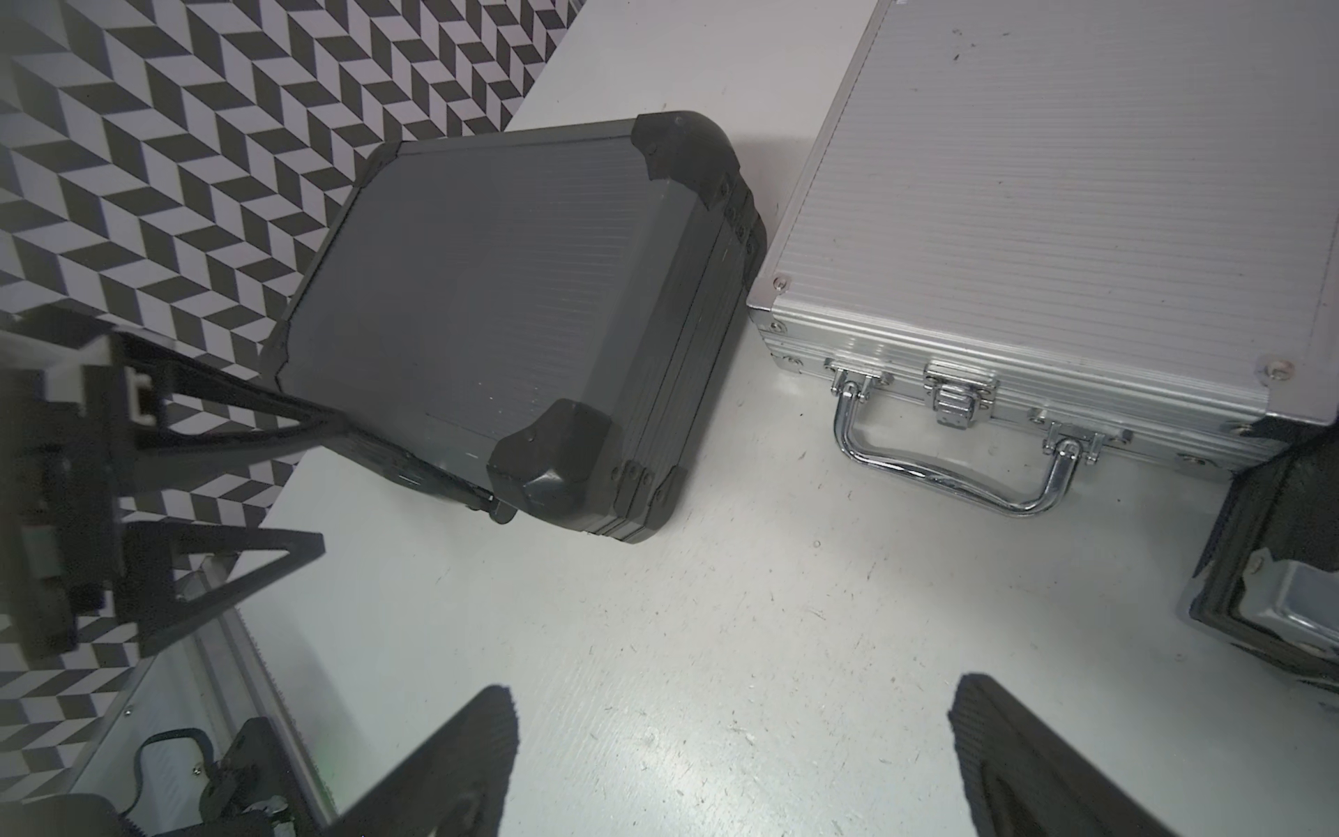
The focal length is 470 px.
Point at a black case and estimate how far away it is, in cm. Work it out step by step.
Position in the image: (518, 300)
Endpoints: (444, 496), (576, 126)
Apparent span = sqrt((576 - 444)^2 + (496 - 126)^2) = 393 px
Real span: about 21.4 cm
Depth = focal length * real span / apparent span = 470 * 21.4 / 393 = 25.6 cm
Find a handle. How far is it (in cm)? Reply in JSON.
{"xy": [1067, 448], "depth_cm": 20.0}
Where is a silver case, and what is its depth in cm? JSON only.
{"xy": [1062, 213], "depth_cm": 18.4}
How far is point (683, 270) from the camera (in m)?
0.228
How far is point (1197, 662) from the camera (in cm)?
17.4
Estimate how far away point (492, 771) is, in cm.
8.5
